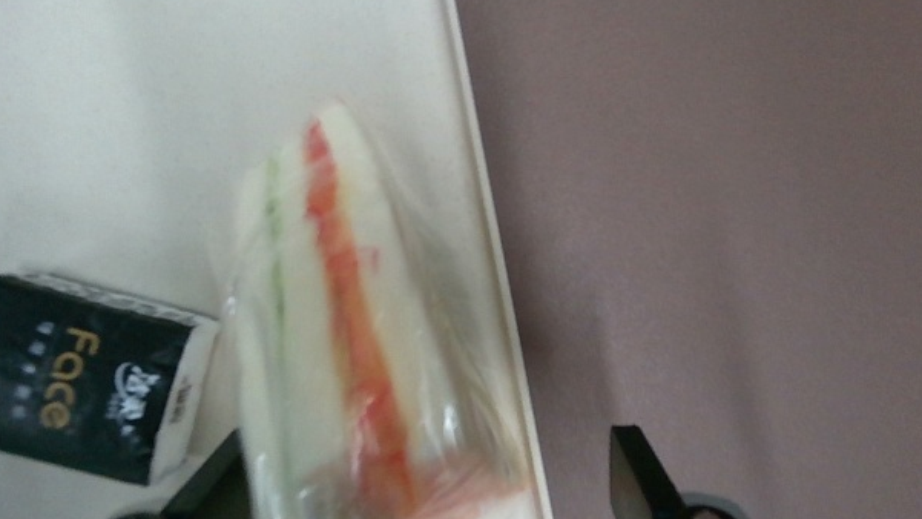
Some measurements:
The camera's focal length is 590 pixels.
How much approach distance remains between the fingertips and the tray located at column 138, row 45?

3.2 inches

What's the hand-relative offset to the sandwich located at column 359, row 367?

0.9 inches to the left, then 0.7 inches up, then 0.0 inches forward

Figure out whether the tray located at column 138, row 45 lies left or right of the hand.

left

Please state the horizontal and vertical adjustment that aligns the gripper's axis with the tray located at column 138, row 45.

4.7 inches to the left, then 4.5 inches up

